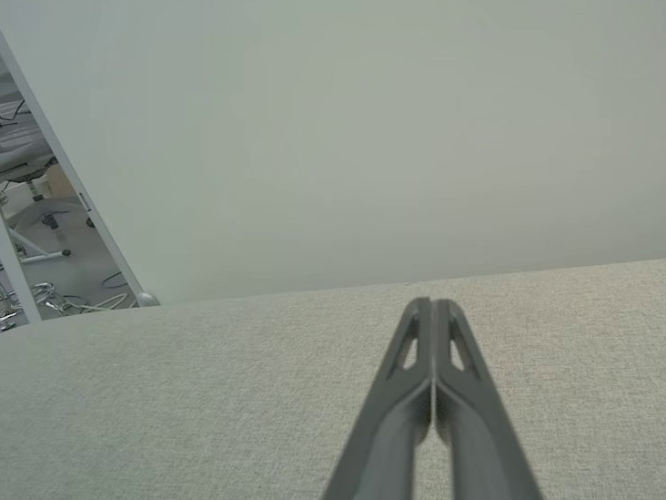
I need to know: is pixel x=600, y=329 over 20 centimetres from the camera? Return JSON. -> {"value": true}
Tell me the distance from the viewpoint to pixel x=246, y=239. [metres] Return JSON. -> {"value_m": 0.80}
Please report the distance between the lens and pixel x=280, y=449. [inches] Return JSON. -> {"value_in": 11}
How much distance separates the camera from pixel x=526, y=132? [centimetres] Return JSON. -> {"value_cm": 54}
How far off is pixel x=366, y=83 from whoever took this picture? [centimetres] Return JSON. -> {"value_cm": 59}
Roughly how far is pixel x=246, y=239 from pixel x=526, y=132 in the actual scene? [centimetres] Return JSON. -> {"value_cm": 49}
